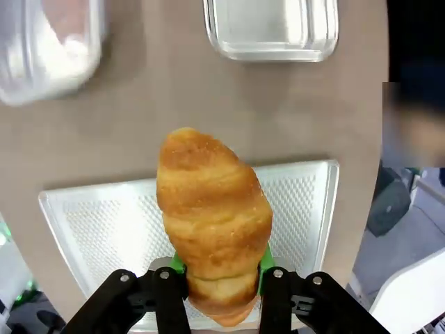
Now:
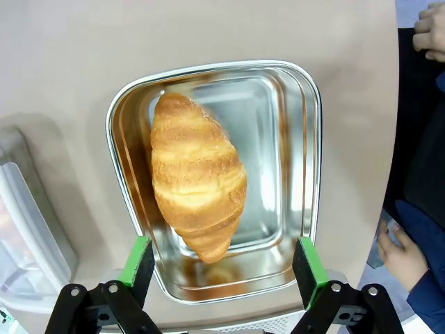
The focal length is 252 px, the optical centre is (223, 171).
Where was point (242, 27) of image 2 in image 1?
out of view
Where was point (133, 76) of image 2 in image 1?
out of view
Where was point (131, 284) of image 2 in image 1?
on the gripper
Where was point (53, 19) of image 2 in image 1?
out of view
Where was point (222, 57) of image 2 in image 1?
out of view
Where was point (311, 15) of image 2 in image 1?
out of view
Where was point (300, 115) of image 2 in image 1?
out of view
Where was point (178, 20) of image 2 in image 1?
out of view
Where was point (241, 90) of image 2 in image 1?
out of view
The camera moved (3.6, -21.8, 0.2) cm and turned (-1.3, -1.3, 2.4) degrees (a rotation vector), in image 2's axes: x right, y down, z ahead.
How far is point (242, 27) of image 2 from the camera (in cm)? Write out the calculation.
Same point in image 1: out of view, so can't triangulate
Depth by eye: about 16.7 cm
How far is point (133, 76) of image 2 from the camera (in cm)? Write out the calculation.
Same point in image 1: out of view, so can't triangulate
Depth by eye: about 17.2 cm
